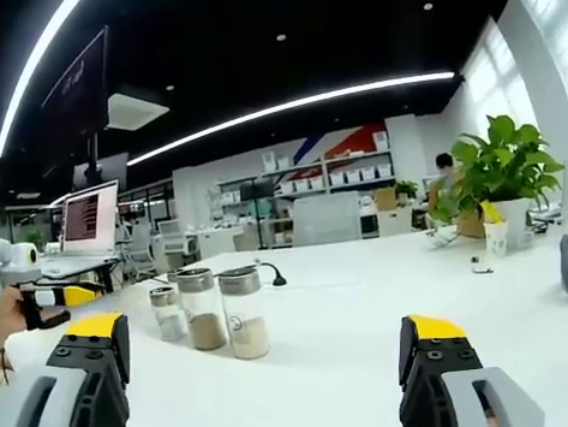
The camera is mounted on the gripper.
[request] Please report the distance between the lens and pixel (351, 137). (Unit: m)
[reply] 5.20 m
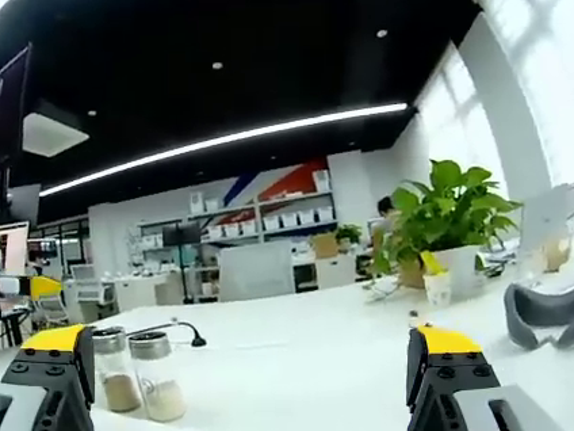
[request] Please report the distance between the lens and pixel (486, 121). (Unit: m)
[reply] 2.29 m
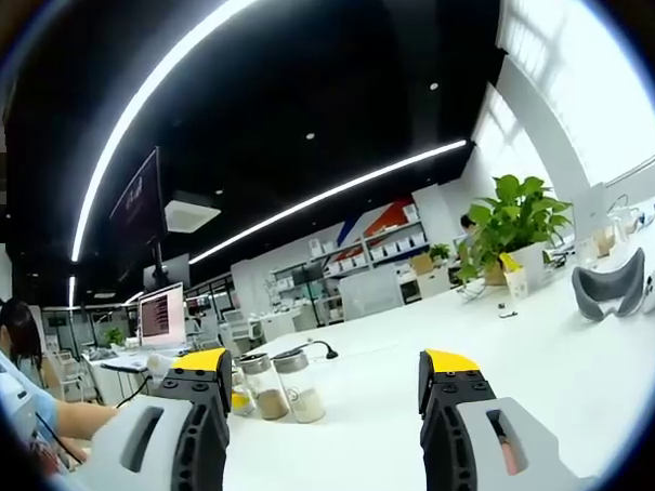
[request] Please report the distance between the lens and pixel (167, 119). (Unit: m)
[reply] 1.47 m
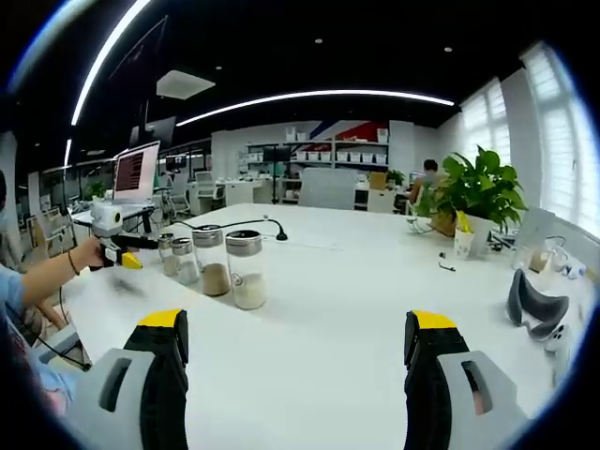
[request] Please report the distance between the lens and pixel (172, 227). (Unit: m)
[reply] 0.75 m
